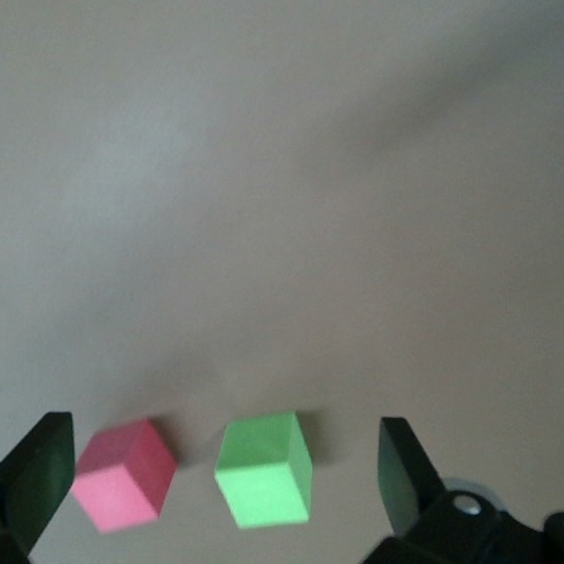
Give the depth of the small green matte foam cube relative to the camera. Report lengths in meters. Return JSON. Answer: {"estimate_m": 0.395}
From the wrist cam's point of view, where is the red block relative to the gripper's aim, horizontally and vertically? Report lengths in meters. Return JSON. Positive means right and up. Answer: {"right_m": -0.098, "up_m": -0.135}
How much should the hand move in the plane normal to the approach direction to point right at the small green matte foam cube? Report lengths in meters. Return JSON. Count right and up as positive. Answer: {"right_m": 0.012, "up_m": -0.127}
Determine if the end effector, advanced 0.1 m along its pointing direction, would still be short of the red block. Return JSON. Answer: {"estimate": true}
